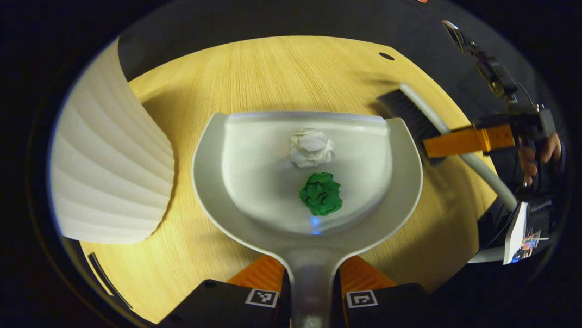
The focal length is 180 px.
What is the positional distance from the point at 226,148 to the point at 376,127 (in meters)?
0.17

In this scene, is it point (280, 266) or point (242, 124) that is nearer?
point (280, 266)

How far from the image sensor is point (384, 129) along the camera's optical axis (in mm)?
174

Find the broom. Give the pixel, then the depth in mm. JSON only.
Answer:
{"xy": [424, 122], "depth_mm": 188}

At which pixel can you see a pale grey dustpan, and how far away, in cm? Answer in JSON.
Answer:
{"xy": [255, 195], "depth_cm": 16.3}

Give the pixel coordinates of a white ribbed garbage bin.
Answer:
(106, 168)

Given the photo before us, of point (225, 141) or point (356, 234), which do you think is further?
point (225, 141)

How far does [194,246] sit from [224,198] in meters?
0.08

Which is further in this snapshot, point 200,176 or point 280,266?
point 200,176

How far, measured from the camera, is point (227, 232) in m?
0.11

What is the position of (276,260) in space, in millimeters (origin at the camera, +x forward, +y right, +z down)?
(103, -12, 75)

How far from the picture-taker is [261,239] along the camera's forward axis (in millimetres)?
126

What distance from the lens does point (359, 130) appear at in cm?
17.7

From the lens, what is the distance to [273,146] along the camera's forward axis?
0.591ft

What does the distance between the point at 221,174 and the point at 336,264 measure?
0.14m

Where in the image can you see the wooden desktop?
(266, 75)

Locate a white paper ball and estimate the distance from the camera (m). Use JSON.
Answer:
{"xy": [311, 148], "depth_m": 0.164}

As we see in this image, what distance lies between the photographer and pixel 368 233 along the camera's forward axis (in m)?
0.12

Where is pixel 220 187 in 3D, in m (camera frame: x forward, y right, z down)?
(0.157, -0.068, 0.024)

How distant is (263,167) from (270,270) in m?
0.11

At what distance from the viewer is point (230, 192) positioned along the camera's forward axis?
6.42 inches

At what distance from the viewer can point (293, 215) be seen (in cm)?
15.5

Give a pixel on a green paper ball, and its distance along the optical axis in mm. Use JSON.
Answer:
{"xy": [320, 193], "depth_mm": 152}
